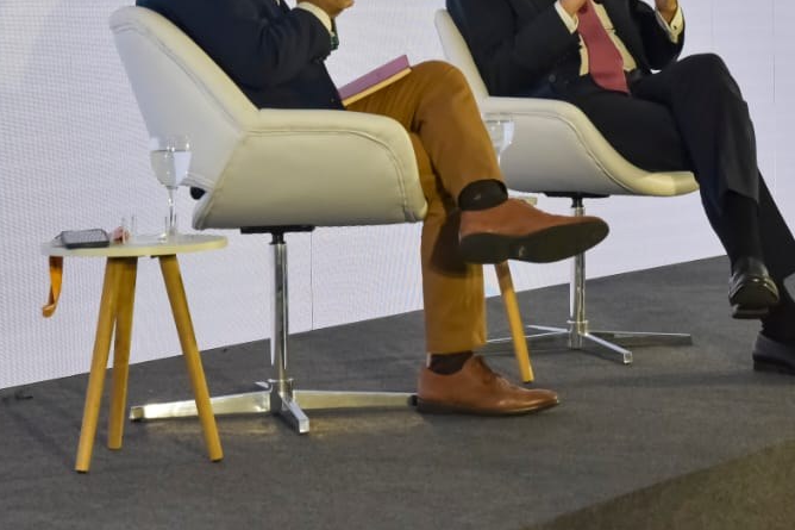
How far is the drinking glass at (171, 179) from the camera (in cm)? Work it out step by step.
Edges: (170, 141), (167, 240)
Real size: about 16.7 cm
Size in pixels = sqrt((170 - 167)^2 + (240 - 141)^2) = 99 px
Focal length: about 1830 px
Distance from the camera = focal length * real size / size in pixels = 1830 * 16.7 / 99 = 308.7 cm
